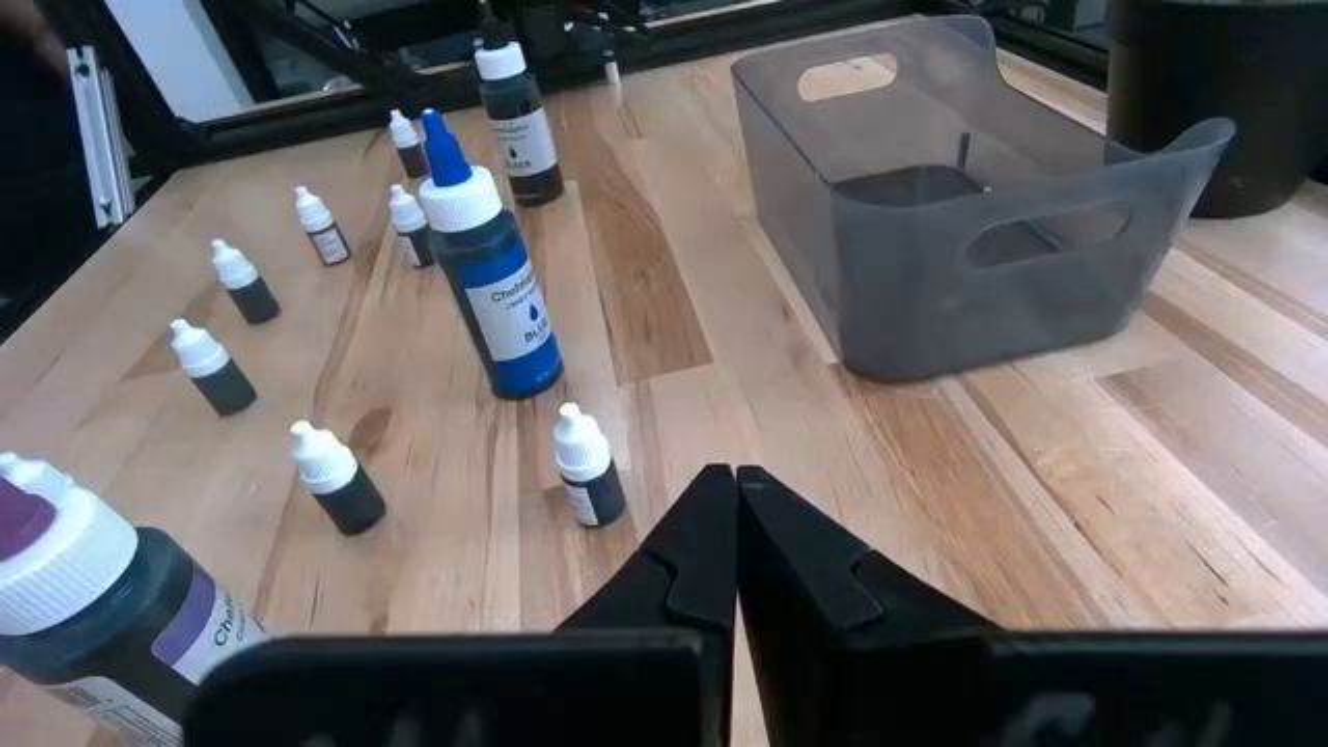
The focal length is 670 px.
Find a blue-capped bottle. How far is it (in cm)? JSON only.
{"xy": [478, 245], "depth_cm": 24.7}
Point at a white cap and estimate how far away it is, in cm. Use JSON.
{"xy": [324, 459], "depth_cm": 22.9}
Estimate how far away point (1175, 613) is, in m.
0.183
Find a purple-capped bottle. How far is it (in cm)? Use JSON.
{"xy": [121, 621], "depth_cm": 14.0}
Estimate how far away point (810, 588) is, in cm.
6.5
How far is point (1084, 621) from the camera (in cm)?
18.6
